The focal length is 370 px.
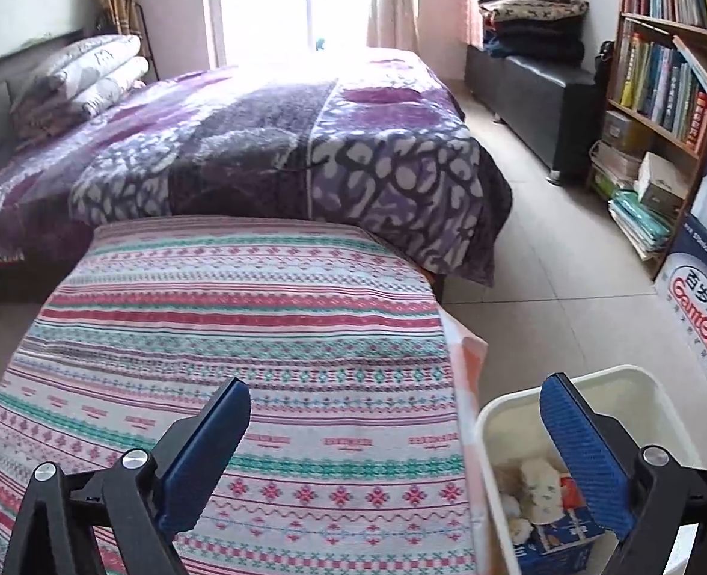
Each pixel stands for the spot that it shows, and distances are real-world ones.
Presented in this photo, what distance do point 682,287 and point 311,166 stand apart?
86.6 cm

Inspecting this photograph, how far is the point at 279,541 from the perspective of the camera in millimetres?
232

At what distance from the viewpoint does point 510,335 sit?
69.1cm

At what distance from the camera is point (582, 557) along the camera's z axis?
331 millimetres

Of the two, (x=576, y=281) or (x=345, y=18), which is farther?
(x=345, y=18)

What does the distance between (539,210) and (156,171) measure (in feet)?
3.424

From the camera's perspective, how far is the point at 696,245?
0.563 m

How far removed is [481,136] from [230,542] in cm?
169.8

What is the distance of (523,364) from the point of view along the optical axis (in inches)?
25.08

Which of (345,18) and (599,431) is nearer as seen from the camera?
(599,431)

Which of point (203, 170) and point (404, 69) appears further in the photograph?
point (404, 69)

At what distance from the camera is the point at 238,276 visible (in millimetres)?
451

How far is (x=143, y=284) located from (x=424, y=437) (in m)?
0.405

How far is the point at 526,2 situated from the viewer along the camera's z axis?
4.091 ft

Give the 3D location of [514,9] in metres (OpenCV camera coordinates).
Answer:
(0.703, -1.296, 1.236)

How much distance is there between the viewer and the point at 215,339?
38.8 cm

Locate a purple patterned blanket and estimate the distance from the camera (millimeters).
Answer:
(259, 164), 571 millimeters

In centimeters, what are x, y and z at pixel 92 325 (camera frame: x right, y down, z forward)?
(-35.7, 5.2, 41.2)
